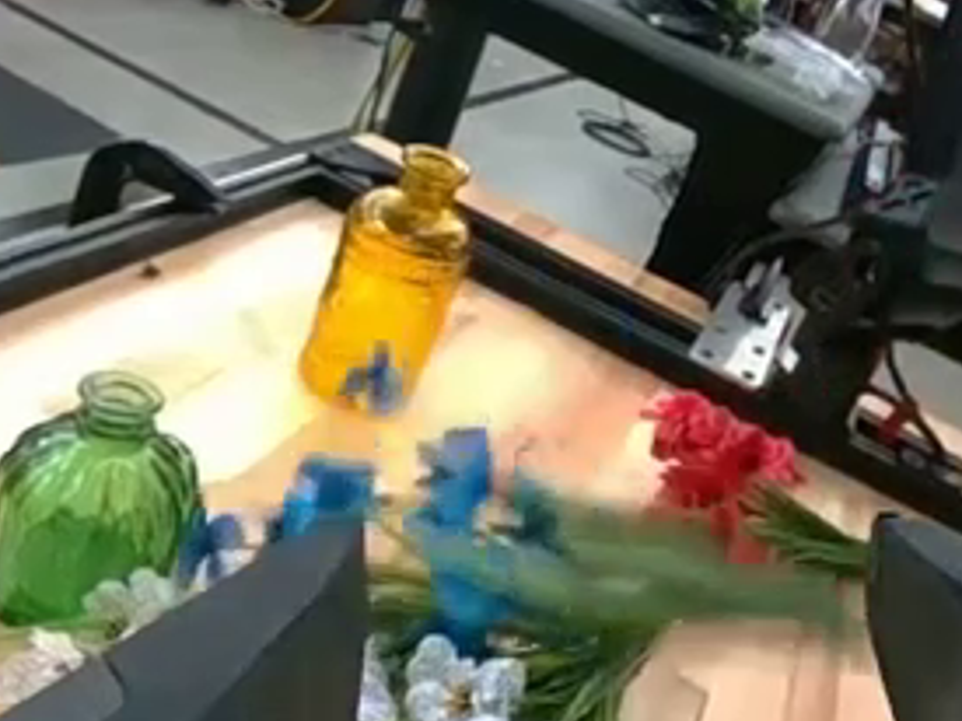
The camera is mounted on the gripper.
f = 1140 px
Prompt: Does the blue flower near (369, 390) miss out on being the more distant of it and the green vase near (99, 491) from the lens?
A) yes
B) no
Response: B

Prompt: Interpolating halfway from the green vase near (99, 491) toward the blue flower near (369, 390), is the new point to the right or left of where you started?
A) left
B) right
Response: B

Prompt: Suppose the yellow vase near (400, 253) were placed in the green vase near (99, 491)'s spot. Would it appear larger in the camera image than it does now?
A) no
B) yes
Response: B

Prompt: Which is nearer the left edge of the frame, the yellow vase near (400, 253) or the green vase near (99, 491)?
A) the green vase
B) the yellow vase
Response: A

